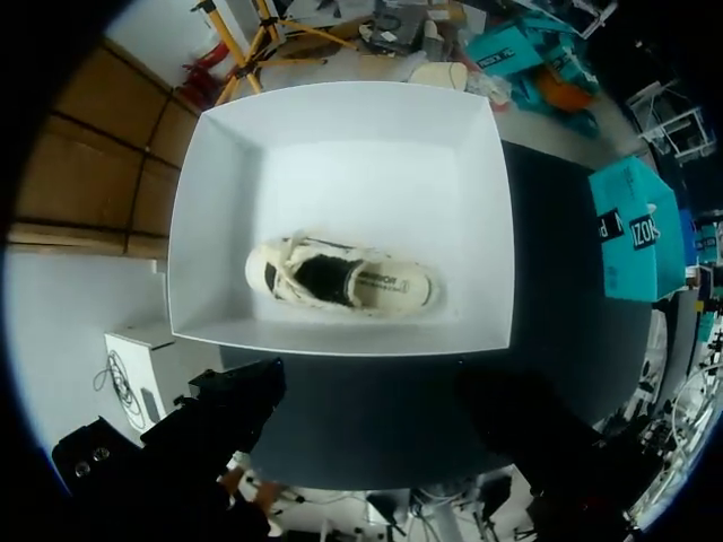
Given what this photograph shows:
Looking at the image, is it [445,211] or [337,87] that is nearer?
[337,87]

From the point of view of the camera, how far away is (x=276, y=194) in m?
0.34

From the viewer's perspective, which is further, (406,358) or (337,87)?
(406,358)

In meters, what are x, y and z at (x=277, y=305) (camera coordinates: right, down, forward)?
(-0.140, 0.041, 0.346)

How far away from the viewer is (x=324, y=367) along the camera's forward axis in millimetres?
345

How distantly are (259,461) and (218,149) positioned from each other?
57.9 cm

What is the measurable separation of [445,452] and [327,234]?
0.44m

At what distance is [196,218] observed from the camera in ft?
0.81

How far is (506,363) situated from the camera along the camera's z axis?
0.34 meters

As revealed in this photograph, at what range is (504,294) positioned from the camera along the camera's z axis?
21.7cm

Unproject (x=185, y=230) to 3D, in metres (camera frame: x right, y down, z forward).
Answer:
(-0.228, -0.059, 0.230)

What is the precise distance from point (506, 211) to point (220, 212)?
0.38m

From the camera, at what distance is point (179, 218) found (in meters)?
0.21

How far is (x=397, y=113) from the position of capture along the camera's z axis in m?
0.27

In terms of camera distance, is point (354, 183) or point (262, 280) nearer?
point (262, 280)

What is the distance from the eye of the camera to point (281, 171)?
34.5 centimetres

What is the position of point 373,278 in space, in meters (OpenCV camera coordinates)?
(0.006, 0.000, 0.320)

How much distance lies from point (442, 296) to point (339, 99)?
0.31 metres

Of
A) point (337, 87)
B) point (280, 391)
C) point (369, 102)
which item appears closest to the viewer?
point (280, 391)

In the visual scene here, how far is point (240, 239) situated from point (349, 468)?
0.46 metres

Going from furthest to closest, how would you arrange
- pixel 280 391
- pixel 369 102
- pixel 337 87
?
pixel 369 102 → pixel 337 87 → pixel 280 391

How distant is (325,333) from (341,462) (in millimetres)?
282

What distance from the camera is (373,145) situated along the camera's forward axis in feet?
1.13
